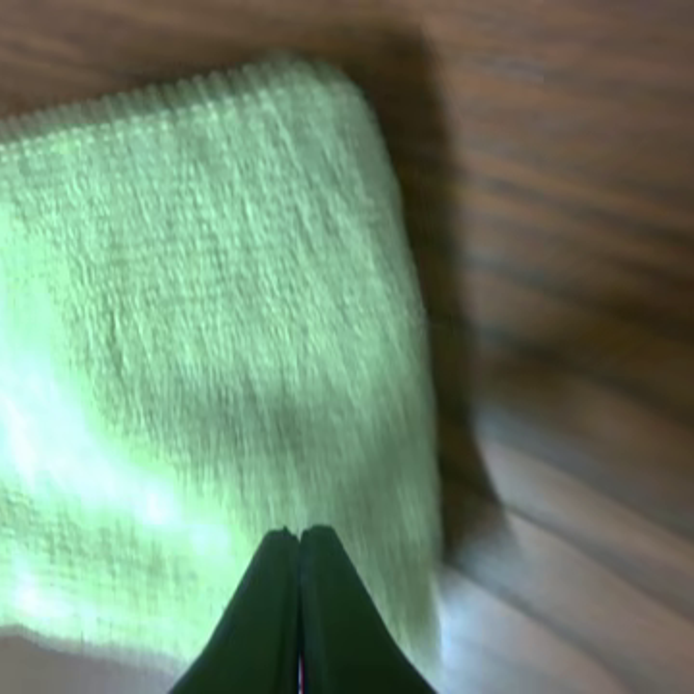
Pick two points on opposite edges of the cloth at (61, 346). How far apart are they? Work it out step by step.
Real span ≈ 14.1 cm
Opposite edges: (15, 119), (124, 654)
Span in pixels = √((124 - 15)² + (654 - 119)²) = 546 px
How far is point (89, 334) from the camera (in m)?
0.138
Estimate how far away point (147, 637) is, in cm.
15.3
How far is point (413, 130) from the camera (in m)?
0.114
